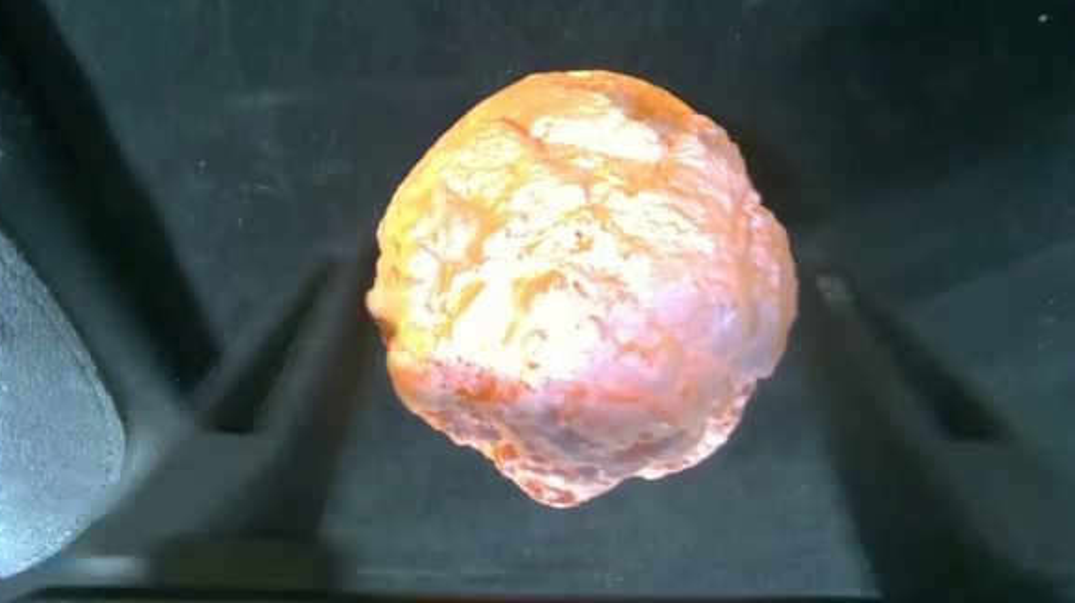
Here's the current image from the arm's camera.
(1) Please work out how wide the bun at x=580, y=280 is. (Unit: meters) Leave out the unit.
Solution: 0.069
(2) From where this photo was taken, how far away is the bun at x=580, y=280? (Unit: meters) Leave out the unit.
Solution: 0.086
